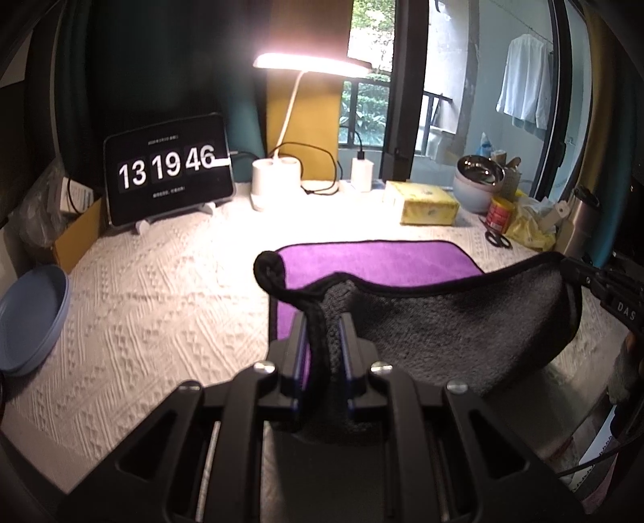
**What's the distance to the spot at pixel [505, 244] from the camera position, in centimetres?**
37.5 cm

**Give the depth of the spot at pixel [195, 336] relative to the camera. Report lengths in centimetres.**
21.0 cm

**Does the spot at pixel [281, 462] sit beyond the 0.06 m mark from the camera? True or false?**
true

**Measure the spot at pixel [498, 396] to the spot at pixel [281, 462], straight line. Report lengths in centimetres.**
15.7 cm

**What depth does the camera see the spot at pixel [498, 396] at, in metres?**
0.112 m

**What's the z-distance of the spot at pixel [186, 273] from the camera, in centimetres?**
28.0 cm

